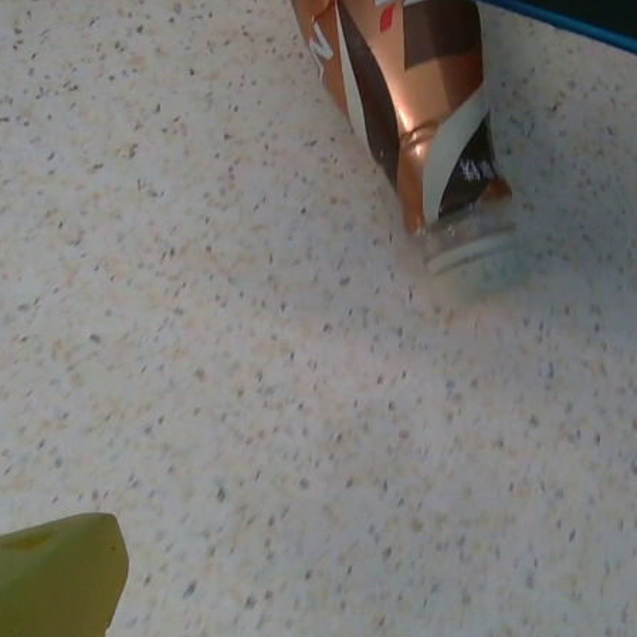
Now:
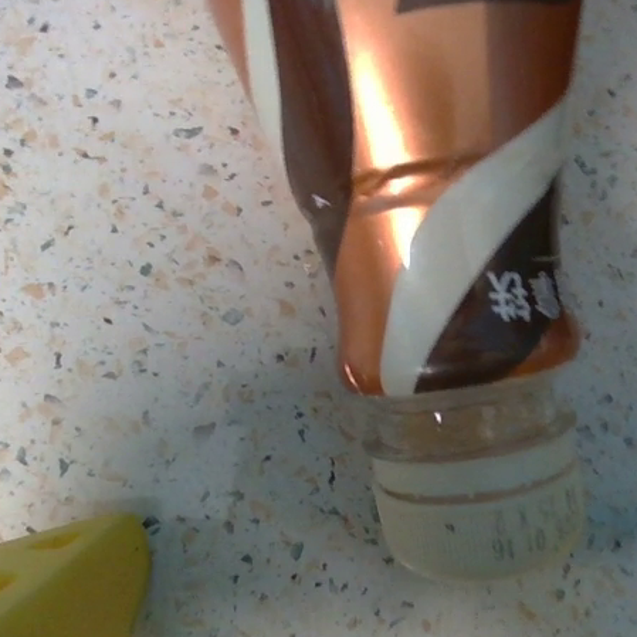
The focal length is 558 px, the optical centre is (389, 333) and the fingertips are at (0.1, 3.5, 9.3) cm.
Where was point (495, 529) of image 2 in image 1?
[483, 270]
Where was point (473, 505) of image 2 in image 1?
[472, 263]
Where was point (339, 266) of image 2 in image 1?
[398, 178]
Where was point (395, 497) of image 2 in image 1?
[439, 274]
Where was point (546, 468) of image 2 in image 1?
[502, 243]
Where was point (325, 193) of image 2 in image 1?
[384, 148]
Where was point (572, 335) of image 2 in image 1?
[504, 186]
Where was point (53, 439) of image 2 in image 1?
[275, 294]
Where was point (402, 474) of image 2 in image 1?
[440, 260]
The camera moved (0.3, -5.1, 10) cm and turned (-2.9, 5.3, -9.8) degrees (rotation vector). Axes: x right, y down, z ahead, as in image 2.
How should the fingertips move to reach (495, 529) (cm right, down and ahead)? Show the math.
Same point in image 1: (483, 270)
Lens distortion: small
With the camera's turn undone = (483, 270) rotated by (2.9, -5.3, 9.8) degrees = (443, 255)
Parallax in y = 255 − 529 = -274 px
Pixels from centre = 255 − 333 = -78 px
Depth = (focal length × move down − pixels from centre × move ahead) / parallax = (558 × (-5.1) − (-78) × 10) / (-274) = (-2845.8 − (-780)) / (-274) = -2065.8 / (-274) = 7.5 cm
Right of the camera = (x − centre x) × depth / focal length = (495 − 389) × 7.5 / 558 = 1.4 cm
Down from the camera = (y − centre y) × depth / focal length = (529 − 333) × 7.5 / 558 = 2.6 cm
Offset = (right, down, depth) − fingertips = (1.4, 2.6, 7.5) − (0.1, 3.5, 9.3) = (1.3, -0.9, -1.8) cm
Would the fingertips close on that exact spot? maybe
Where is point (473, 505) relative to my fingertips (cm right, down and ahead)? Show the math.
Same point in image 1: (472, 263)
Lens distortion: small
With the camera's turn undone = (472, 263) rotated by (2.9, -5.3, 9.8) degrees = (433, 246)
Parallax in y = 246 − 505 = -259 px
Pixels from centre = 246 − 333 = -87 px
Depth = (focal length × move down − pixels from centre × move ahead) / parallax = (558 × (-5.1) − (-87) × 10) / (-259) = (-2845.8 − (-870)) / (-259) = -1975.8 / (-259) = 7.6 cm
Right of the camera = (x − centre x) × depth / focal length = (473 − 389) × 7.6 / 558 = 1.1 cm
Down from the camera = (y − centre y) × depth / focal length = (505 − 333) × 7.6 / 558 = 2.3 cm
Offset = (right, down, depth) − fingertips = (1.1, 2.3, 7.6) − (0.1, 3.5, 9.3) = (1.0, -1.2, -1.7) cm
Would the fingertips close on that exact spot? maybe
